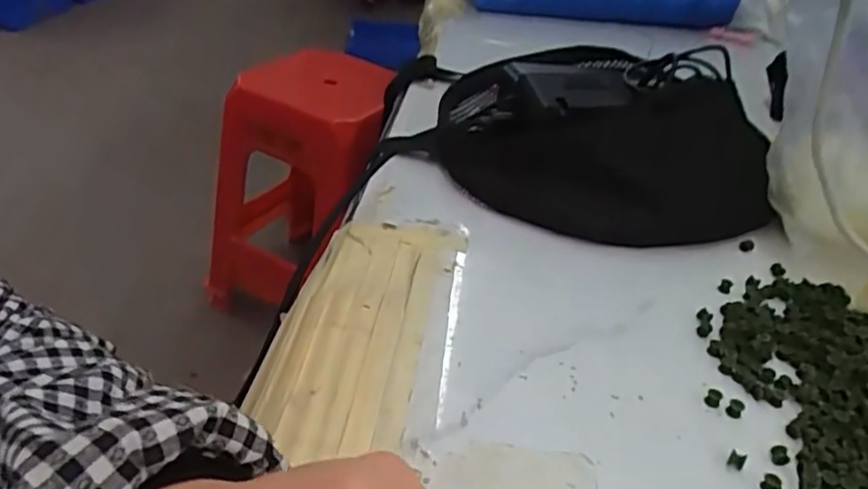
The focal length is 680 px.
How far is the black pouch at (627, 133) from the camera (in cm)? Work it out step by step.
Opposite edges: (442, 165), (766, 137)
Actual size ≈ 21.7 cm
Size in the image = sqrt((766 - 442)^2 + (165 - 137)^2) = 325 px
Depth = focal length * actual size / size in the image = 680 * 21.7 / 325 = 45.4 cm
